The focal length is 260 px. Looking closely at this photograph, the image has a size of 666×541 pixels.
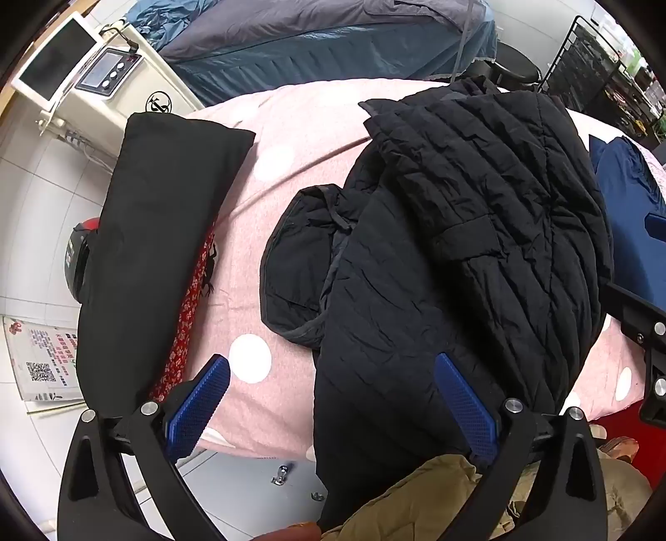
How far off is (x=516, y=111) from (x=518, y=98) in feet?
0.042

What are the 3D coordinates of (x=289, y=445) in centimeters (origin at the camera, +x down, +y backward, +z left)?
(17.6, -22.6, 4.8)

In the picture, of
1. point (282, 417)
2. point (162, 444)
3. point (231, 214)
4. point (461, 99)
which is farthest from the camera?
point (231, 214)

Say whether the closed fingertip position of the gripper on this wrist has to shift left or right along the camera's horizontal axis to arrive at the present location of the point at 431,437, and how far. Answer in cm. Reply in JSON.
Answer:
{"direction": "right", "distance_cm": 7.7}

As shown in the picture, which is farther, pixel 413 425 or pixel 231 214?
pixel 231 214

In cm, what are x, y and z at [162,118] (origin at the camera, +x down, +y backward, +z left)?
(-20.8, -22.7, 22.4)

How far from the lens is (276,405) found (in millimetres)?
233

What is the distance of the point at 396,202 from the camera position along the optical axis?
252 mm

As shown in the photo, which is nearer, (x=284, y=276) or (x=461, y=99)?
(x=461, y=99)

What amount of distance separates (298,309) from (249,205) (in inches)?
6.50

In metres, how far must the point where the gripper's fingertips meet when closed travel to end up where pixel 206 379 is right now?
0.068

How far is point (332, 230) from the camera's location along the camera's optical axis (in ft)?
0.874

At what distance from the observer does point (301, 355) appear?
0.239 meters

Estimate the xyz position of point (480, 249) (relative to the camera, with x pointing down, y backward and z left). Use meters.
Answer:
(-0.021, -0.170, -0.111)

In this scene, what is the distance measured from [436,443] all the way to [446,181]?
0.209 m

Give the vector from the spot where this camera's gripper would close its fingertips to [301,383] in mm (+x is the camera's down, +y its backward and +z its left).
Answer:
(68, -101, 31)

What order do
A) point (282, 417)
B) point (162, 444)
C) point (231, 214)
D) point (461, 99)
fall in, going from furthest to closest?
point (231, 214), point (282, 417), point (461, 99), point (162, 444)

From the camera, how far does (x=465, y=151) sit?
0.534ft

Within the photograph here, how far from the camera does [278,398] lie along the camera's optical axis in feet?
0.768

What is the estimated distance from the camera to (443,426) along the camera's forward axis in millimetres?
163

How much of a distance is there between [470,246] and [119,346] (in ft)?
1.062

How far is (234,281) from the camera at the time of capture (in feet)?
0.956

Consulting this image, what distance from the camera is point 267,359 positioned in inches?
9.71

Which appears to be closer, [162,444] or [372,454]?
[162,444]

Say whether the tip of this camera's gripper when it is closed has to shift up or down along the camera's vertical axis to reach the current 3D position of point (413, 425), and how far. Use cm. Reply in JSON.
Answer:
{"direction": "down", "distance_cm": 8.1}

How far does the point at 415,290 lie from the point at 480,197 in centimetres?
10.5

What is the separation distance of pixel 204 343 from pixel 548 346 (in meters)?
0.340
